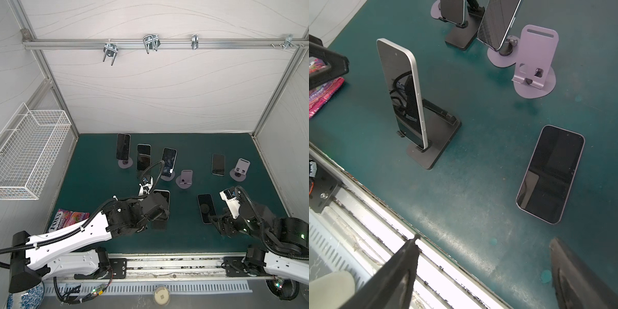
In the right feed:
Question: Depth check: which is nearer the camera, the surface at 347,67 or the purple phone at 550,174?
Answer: The surface at 347,67.

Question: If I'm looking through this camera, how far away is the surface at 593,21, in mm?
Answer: 335 mm.

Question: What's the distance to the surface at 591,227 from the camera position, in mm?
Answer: 238 mm.

